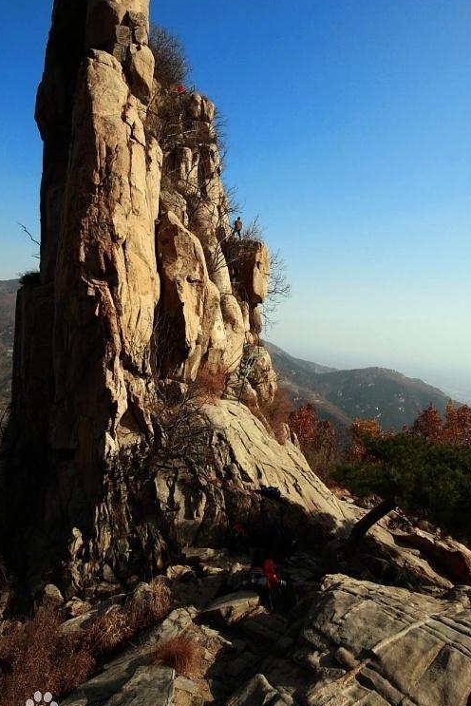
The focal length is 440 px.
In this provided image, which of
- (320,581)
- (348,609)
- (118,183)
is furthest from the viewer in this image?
(118,183)

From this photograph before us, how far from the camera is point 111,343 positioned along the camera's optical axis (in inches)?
481

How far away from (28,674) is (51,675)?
325mm

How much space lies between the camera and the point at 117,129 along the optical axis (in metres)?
12.8

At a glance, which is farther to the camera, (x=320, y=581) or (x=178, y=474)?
(x=178, y=474)

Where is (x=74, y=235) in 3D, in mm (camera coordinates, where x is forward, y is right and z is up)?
(12052, -4395, 3225)

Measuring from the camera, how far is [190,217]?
1822 centimetres

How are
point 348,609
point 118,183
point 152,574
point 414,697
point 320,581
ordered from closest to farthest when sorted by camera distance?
point 414,697, point 348,609, point 320,581, point 152,574, point 118,183

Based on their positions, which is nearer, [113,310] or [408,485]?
[408,485]

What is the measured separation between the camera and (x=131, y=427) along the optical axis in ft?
41.8

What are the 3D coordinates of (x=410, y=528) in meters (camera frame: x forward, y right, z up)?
(15.71, 6.28, -6.28)

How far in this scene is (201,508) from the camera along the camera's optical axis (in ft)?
37.6

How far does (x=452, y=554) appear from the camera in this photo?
42.5 feet

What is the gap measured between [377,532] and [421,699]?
8.18 metres

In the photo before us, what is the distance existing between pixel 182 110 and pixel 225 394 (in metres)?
12.4

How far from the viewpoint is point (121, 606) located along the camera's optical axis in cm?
886

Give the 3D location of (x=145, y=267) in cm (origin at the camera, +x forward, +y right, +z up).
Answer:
(1326, -270, 258)

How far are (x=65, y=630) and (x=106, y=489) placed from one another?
3.73m

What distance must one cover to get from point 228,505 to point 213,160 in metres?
15.1

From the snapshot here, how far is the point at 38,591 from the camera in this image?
10592 millimetres

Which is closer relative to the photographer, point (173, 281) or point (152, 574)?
point (152, 574)

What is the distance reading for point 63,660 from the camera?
7089mm

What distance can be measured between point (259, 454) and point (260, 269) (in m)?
10.4
